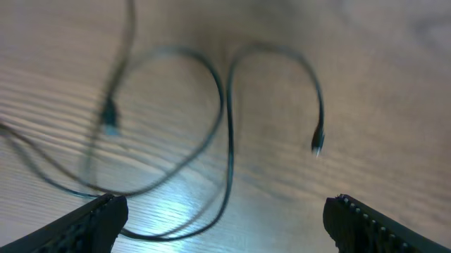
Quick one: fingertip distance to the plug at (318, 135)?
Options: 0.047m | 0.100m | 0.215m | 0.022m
0.215m

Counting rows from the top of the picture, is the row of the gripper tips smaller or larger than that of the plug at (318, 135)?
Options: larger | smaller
larger

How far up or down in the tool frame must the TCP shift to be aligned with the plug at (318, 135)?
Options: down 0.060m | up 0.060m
down 0.060m

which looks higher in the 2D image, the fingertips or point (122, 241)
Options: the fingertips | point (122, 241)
the fingertips

